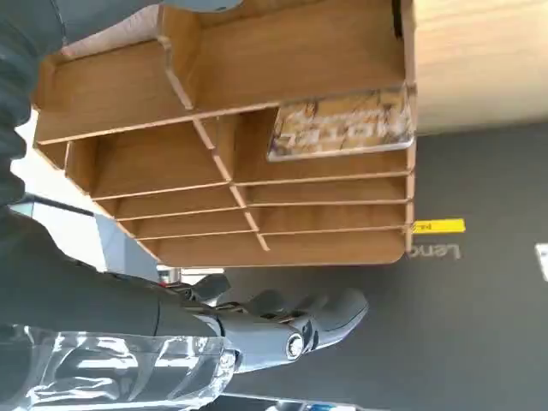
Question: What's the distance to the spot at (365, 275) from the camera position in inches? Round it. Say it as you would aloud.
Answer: Twelve inches

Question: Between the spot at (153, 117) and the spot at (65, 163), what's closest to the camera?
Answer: The spot at (153, 117)

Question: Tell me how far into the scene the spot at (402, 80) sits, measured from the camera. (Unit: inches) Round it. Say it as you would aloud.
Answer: Six inches

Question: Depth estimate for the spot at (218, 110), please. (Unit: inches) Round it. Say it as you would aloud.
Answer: Seven inches

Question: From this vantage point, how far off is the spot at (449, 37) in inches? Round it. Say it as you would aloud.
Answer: Nine inches

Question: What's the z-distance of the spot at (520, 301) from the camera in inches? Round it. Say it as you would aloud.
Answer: Ten inches

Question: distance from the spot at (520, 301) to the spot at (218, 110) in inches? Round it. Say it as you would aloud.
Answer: Nine inches

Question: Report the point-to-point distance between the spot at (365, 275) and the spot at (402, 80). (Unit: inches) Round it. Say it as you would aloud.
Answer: Seven inches

